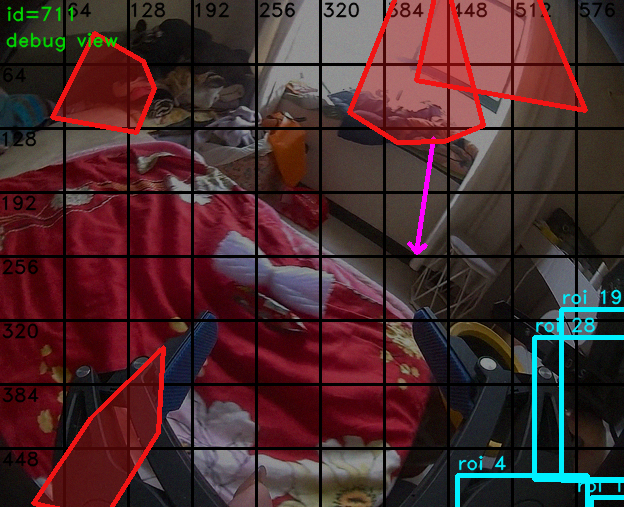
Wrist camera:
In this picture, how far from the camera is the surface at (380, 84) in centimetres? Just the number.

165

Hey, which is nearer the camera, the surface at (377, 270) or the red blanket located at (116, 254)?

red blanket located at (116, 254)

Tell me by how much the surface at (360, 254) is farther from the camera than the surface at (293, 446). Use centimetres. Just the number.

129

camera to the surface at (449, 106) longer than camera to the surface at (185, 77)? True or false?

true

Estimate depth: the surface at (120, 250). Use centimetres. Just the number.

23

